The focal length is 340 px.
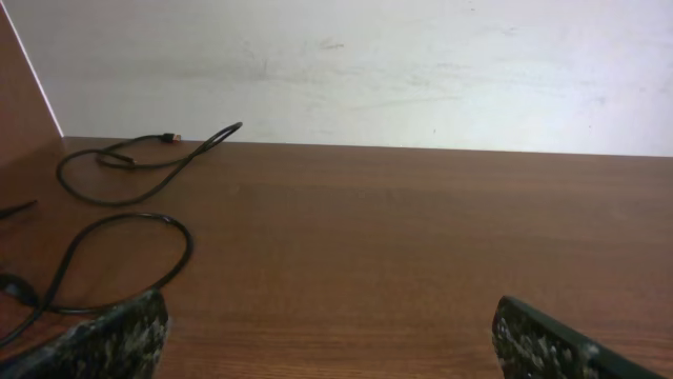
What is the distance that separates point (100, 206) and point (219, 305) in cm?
25.8

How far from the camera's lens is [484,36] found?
0.525 metres

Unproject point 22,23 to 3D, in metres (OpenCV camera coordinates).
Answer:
(-0.516, -0.273, 0.557)

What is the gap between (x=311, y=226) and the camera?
0.409 m

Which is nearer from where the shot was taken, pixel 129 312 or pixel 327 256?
pixel 129 312

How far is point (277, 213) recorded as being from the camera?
43.5 cm

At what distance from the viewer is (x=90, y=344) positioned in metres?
0.065

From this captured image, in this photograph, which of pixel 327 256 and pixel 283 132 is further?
pixel 283 132

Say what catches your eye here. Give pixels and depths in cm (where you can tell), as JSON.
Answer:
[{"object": "white wall", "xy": [421, 63], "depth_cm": 55.1}, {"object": "cables", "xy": [189, 246]}]

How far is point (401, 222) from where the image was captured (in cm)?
42.1

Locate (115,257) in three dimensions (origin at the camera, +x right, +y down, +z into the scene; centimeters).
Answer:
(-23.5, 7.1, 35.8)

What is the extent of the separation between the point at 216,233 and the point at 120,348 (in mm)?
335

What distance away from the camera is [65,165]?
54.3cm

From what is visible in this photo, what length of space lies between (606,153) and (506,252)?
0.400 m

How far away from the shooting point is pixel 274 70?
57.1 centimetres

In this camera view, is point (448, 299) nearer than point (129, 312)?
No

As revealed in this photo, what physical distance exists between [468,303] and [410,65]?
389 millimetres

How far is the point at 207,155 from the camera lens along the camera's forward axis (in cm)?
58.2
